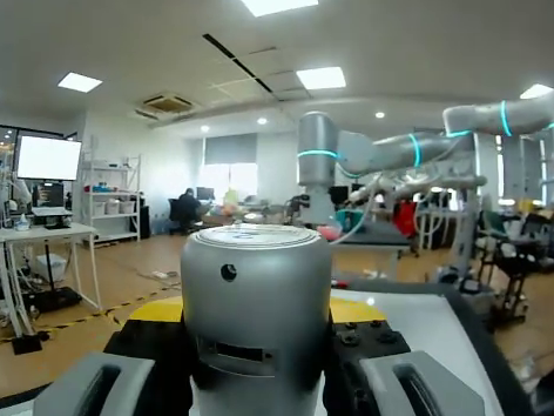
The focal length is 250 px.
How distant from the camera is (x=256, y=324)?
2.80 inches

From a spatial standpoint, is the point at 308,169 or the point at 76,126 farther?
the point at 76,126

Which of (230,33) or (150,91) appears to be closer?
(230,33)

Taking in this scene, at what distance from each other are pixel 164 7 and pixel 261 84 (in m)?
1.996

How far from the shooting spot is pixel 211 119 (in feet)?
15.000

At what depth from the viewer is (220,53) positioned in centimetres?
239.4

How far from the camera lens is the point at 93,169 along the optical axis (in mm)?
3493

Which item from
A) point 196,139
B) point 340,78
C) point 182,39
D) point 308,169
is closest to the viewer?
point 308,169

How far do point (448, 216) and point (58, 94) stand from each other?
715.9 centimetres

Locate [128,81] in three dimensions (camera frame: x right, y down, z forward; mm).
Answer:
(-2112, -1789, 2754)

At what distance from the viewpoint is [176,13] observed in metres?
1.568

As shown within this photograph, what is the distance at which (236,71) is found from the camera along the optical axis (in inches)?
112.63

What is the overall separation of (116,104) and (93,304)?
357.3 centimetres

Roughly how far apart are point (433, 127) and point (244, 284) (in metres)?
5.636

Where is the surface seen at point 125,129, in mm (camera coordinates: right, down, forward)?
(-3150, -1593, 4284)

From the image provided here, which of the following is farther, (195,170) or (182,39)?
(195,170)

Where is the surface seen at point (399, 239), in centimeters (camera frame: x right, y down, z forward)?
(86.9, 22.9, 160.4)

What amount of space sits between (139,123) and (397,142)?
17.717 feet

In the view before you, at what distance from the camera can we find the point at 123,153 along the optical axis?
4.323 meters

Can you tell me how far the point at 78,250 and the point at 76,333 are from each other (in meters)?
2.597

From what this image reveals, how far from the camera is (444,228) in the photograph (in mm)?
3953

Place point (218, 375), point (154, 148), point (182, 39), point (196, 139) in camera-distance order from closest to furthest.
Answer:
1. point (218, 375)
2. point (182, 39)
3. point (154, 148)
4. point (196, 139)

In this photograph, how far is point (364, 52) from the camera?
2292 millimetres
